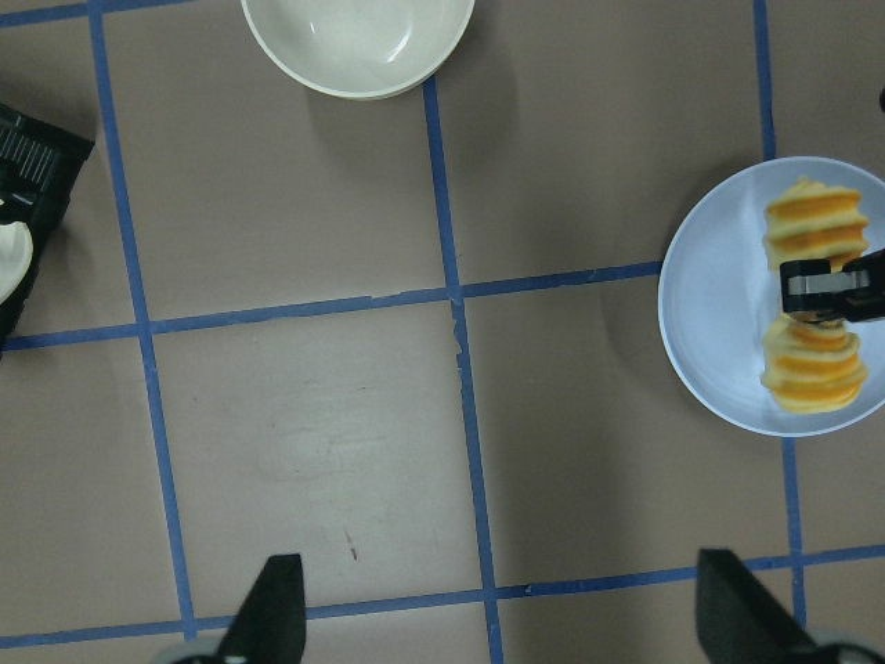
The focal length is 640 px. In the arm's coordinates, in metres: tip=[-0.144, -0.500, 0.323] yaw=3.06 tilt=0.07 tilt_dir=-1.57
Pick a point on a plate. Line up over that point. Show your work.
Plate: pixel (716, 291)
Where the gripper would land: (469, 390)
Error right in the image ≈ 0.186 m
Error up in the image ≈ 0.071 m
Image right, in the arm's axes = (cos(yaw), sin(yaw)) = (cos(3.06), sin(3.06)) = (-0.997, 0.082)
Image up, in the arm's axes = (-sin(yaw), cos(yaw)) = (-0.082, -0.997)
Move = error right * image right + error up * image up = 0.186 * (-0.997, 0.082) + 0.071 * (-0.082, -0.997) = (-0.191, -0.056) m
New position = tip + move = (-0.144, -0.500) + (-0.191, -0.056) = (-0.335, -0.556) m
Distance to move = sqrt((-0.191)^2 + (-0.056)^2) = 0.199 m
Lined up before moving (within 0.02 m)? 0.199 >= 0.02, so no
